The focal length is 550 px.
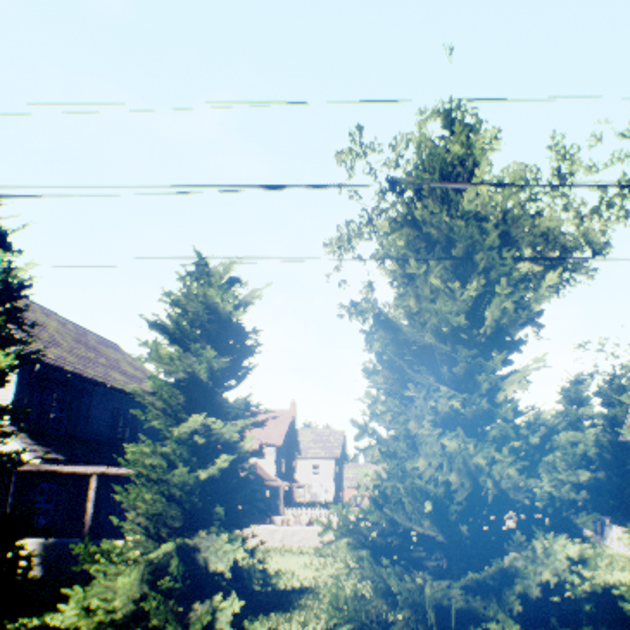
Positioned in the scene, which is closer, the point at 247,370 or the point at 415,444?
the point at 415,444

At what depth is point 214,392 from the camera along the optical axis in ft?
38.7

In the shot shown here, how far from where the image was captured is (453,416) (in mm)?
9779

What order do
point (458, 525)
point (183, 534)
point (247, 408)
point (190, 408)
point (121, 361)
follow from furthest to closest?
point (121, 361), point (247, 408), point (190, 408), point (183, 534), point (458, 525)

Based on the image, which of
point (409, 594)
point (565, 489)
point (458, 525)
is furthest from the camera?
point (565, 489)

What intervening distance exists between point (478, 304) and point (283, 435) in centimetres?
4881

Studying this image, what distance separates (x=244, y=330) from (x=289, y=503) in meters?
50.6

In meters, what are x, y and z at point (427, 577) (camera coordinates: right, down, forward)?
(2.08, 4.88, 9.60)

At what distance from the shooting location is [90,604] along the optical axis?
10.6m

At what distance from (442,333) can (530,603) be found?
511cm

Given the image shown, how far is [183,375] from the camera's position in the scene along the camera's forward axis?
39.3 feet

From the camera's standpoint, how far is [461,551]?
33.1ft

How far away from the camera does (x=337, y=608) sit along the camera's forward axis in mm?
10217

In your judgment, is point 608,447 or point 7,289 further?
point 608,447

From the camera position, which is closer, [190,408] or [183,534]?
[183,534]

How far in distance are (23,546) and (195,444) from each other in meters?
5.46

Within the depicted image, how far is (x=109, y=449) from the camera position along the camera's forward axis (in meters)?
25.0

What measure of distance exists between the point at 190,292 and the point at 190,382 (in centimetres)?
180

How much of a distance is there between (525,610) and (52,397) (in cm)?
1906

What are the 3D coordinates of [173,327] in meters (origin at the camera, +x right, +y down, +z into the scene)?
(-2.84, 0.33, 11.82)

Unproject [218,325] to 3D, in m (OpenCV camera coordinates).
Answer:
(-1.97, 0.30, 12.03)

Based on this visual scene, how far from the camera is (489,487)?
30.3 ft

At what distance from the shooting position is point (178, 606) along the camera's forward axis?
9836 millimetres
